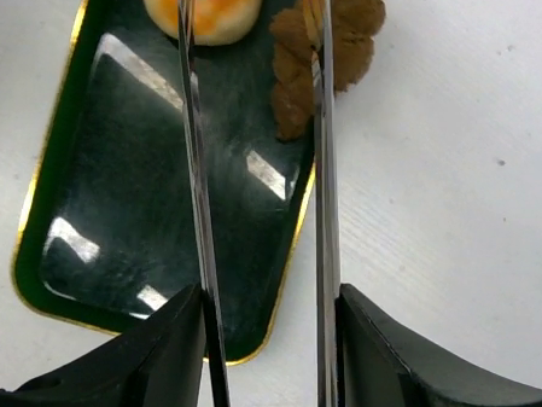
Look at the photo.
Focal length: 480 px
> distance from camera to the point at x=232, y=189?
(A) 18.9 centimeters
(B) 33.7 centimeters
B
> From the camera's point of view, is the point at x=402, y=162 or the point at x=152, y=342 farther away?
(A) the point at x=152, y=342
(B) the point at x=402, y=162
B
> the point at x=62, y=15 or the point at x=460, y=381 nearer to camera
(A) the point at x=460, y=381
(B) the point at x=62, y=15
A
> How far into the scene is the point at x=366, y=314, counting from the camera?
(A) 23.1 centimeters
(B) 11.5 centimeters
B
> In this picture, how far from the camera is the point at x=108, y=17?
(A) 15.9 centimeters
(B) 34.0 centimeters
B
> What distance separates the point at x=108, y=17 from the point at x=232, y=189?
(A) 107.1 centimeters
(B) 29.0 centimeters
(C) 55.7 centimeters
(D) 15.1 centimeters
D
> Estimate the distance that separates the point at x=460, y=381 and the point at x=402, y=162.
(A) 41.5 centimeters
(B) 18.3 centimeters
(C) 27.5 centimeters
C
